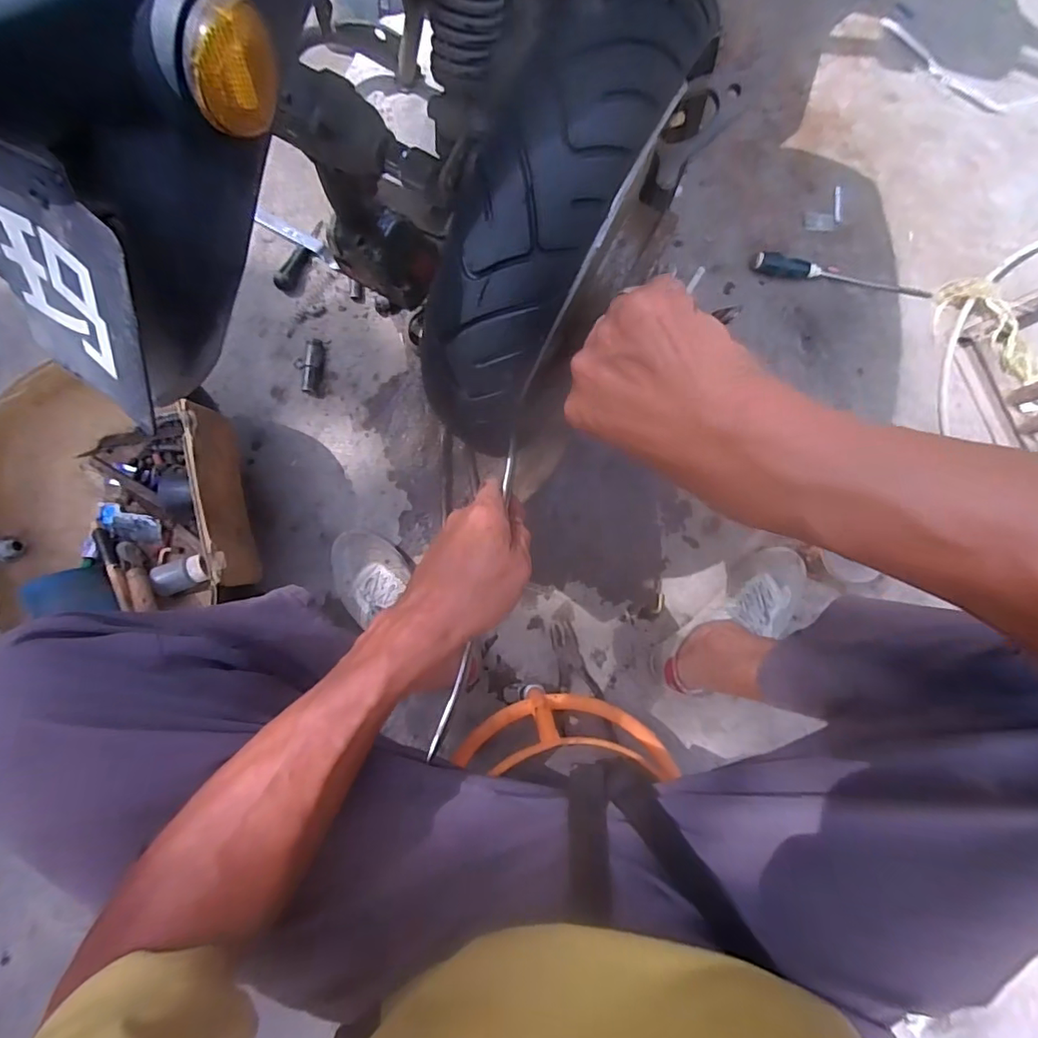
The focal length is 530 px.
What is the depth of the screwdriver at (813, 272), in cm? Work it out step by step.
Opposite edges: (750, 268), (932, 292)
True span parallel to the image plane ≈ 28.5 cm
Apparent span = sqrt((932 - 750)^2 + (292 - 268)^2) = 184 px
Depth = focal length * true span / apparent span = 530 * 28.5 / 184 = 82.1 cm
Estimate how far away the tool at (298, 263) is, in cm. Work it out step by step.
Opposite edges: (323, 224), (277, 290)
True span parallel to the image plane ≈ 11.9 cm
Apparent span = sqrt((323 - 277)^2 + (290 - 224)^2) = 80 px
Depth = focal length * true span / apparent span = 530 * 11.9 / 80 = 78.8 cm
